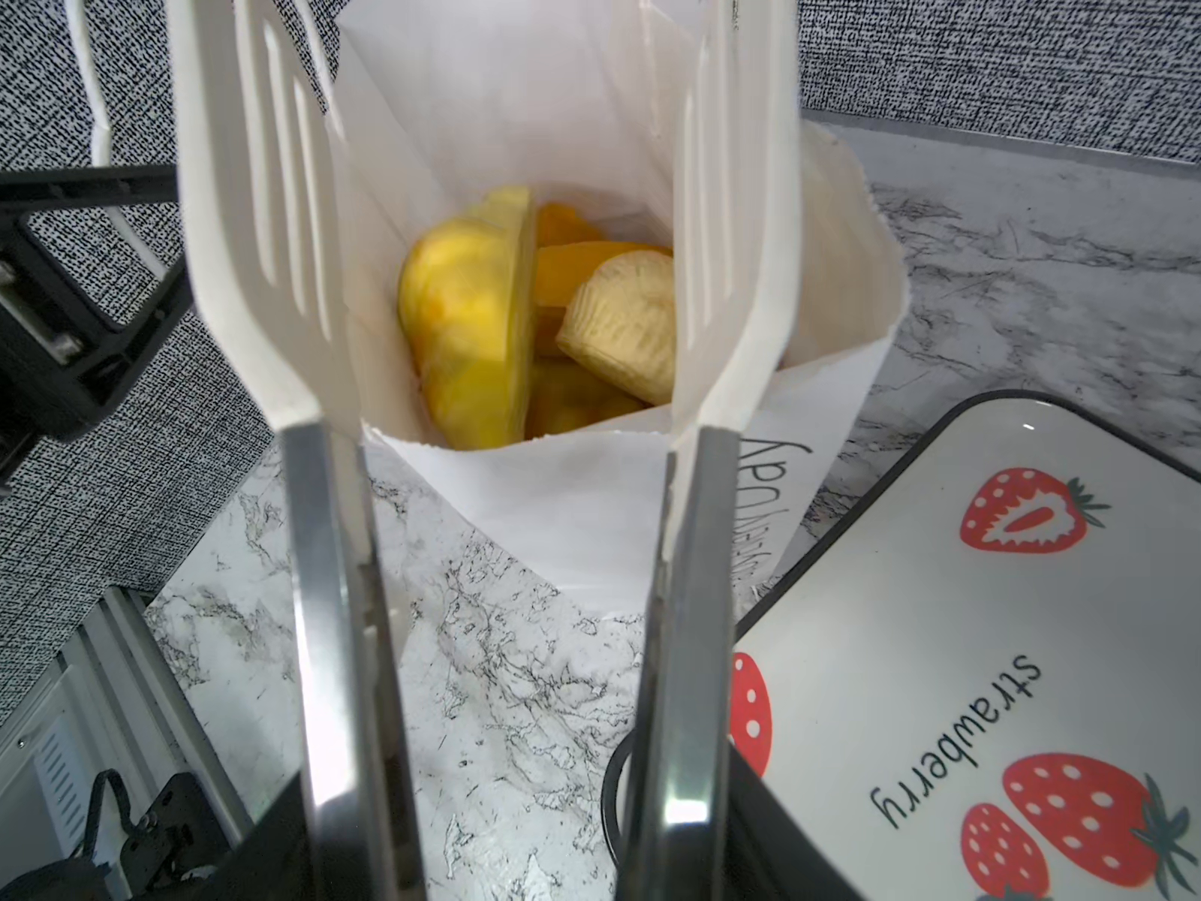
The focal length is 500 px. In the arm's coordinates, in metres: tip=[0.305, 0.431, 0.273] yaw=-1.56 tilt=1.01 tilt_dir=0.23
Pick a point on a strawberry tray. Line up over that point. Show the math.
Strawberry tray: at (1003, 661)
Spot straight below the gripper: (681, 738)
Gap right in the image: about 0.170 m
Gap up in the image: about 0.034 m
Image right, in the arm's axes = (cos(yaw), sin(yaw)) = (cos(-1.56), sin(-1.56)) = (0.011, -1.000)
Image up, in the arm's axes = (-sin(yaw), cos(yaw)) = (1.000, 0.011)
Move = gap right * image right + gap up * image up = 0.170 * (0.011, -1.000) + 0.034 * (1.000, 0.011) = (0.036, -0.170) m
Goal = tip + move = (0.305, 0.431) + (0.036, -0.170) = (0.341, 0.261) m
Distance to move = sqrt(0.036^2 + (-0.170)^2) = 0.174 m
Lined up already (within 0.02 m)? 0.174 >= 0.02, so no
